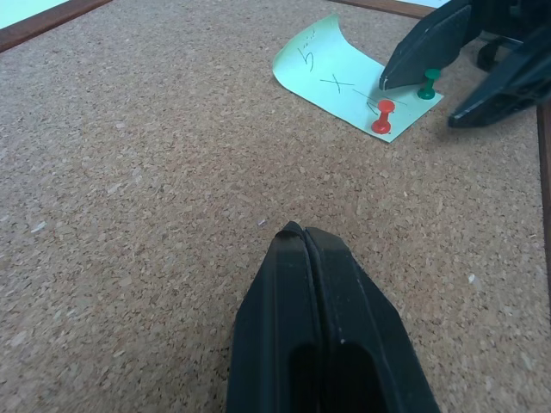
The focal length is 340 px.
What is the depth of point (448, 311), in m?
0.095
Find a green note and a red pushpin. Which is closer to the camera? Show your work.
Green note: pixel (318, 66), depth ~ 17.6 cm
Red pushpin: pixel (381, 125), depth ~ 14.3 cm
Depths: 14.3 < 17.6
Closer to the camera: red pushpin
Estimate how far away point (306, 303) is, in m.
0.065
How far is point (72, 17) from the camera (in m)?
0.207
